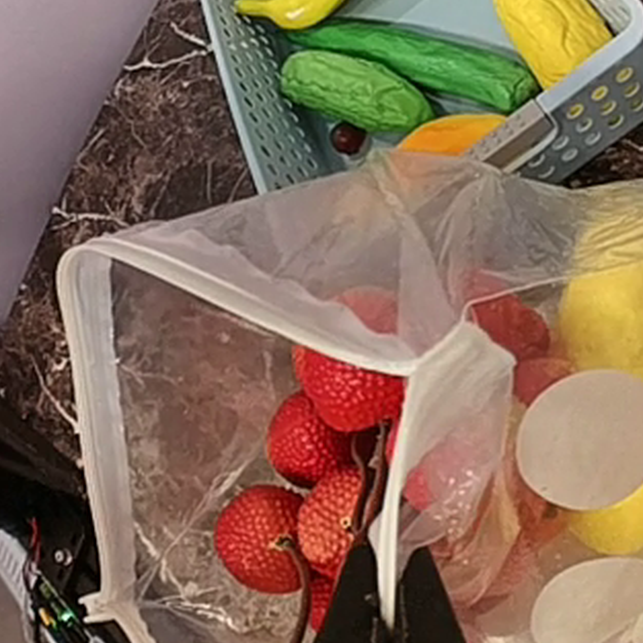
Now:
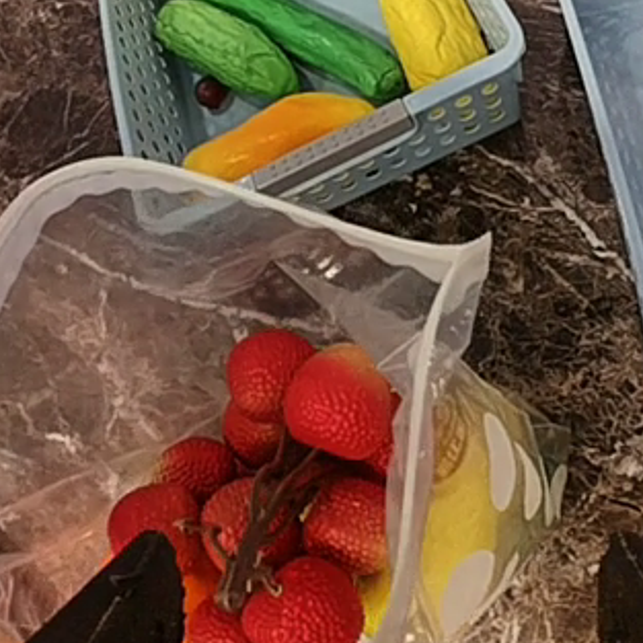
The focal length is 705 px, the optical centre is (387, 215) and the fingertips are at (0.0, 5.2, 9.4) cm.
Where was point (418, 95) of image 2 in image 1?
[550, 92]
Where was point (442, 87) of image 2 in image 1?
[573, 79]
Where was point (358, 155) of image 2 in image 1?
[501, 166]
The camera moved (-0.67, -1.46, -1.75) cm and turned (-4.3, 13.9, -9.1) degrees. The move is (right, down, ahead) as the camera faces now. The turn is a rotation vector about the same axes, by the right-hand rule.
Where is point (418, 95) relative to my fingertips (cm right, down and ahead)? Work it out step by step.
Match in image 1: (550, 92)
Lens distortion: small
With the camera's turn undone = (550, 92) rotated by (4.3, -13.9, 9.1) degrees = (399, 55)
Disparity in y = 55 - 95 = -40 px
Pixels from centre = 55 - 215 = -160 px
Depth = (focal length · move down - pixels from centre · move ahead) / disparity = (705 · (-1.46) - (-160) · (-1.75)) / (-40) = (-1029.3 - 280) / (-40) = -1309.3 / (-40) = 32.7 cm
Right of the camera = (x - centre x) · depth / focal length = (418 - 387) · 32.7 / 705 = 1.4 cm
Down from the camera = (y - centre y) · depth / focal length = (95 - 215) · 32.7 / 705 = -5.6 cm
From the fingertips = (right, down, depth) - fingertips = (1.4, -5.6, 32.7) - (0.0, 5.2, 9.4) = (1.4, -10.8, 23.3) cm
Would closing now pinch that exact spot? no
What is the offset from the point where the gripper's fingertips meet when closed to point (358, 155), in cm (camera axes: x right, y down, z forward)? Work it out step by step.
Match in image 1: (501, 166)
Lens distortion: small
With the camera's turn undone = (501, 166) rotated by (4.3, -13.9, 9.1) degrees = (340, 118)
Disparity in y = 118 - 155 = -37 px
Pixels from centre = 118 - 215 = -97 px
Depth = (focal length · move down - pixels from centre · move ahead) / disparity = (705 · (-1.46) - (-97) · (-1.75)) / (-37) = (-1029.3 - 169.75) / (-37) = -1199.05 / (-37) = 32.4 cm
Right of the camera = (x - centre x) · depth / focal length = (358 - 387) · 32.4 / 705 = -1.3 cm
Down from the camera = (y - centre y) · depth / focal length = (155 - 215) · 32.4 / 705 = -2.8 cm
From the fingertips = (right, down, depth) - fingertips = (-1.3, -2.8, 32.4) - (0.0, 5.2, 9.4) = (-1.3, -8.0, 23.0) cm
Would closing now pinch that exact spot? no
